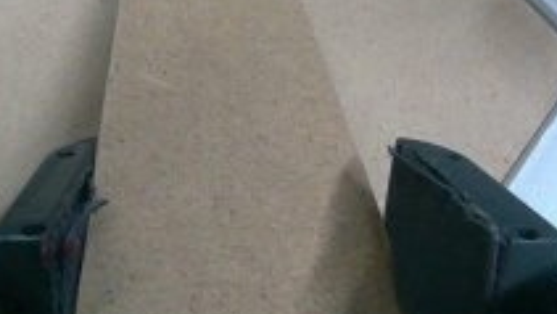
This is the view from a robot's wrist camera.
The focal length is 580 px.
Along the viewing direction, how far away is the spot at [426, 265]? Round it.

About 8 cm.

How far into the scene is the stand @ [220, 175], counting from the camera? Round it.

About 9 cm.

How far is the spot at [365, 25] from me, looking through this camera? Round it.

About 18 cm.

Depth difference? the spot at [167, 62] vs. the spot at [114, 199]. Round it.

About 2 cm.

